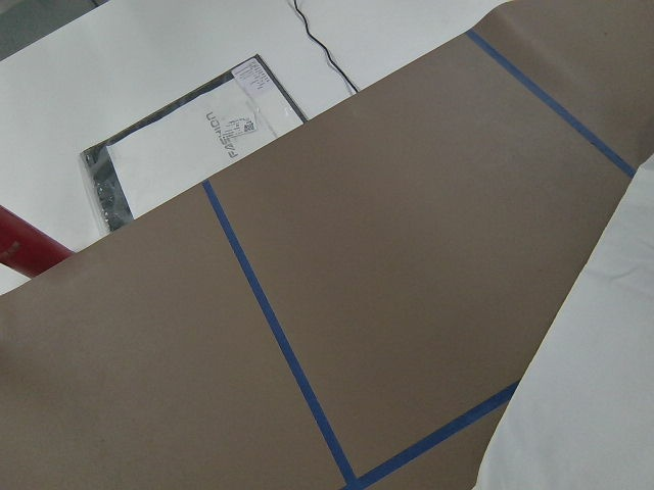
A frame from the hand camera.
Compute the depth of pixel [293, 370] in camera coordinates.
48 centimeters
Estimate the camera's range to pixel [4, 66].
102 centimeters
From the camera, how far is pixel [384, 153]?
57 centimeters
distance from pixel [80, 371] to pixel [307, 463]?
28 centimeters
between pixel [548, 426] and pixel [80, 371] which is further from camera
pixel [80, 371]
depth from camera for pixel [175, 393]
49 centimeters
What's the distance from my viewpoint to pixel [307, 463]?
43 centimeters
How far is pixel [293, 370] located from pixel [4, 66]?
100 centimeters
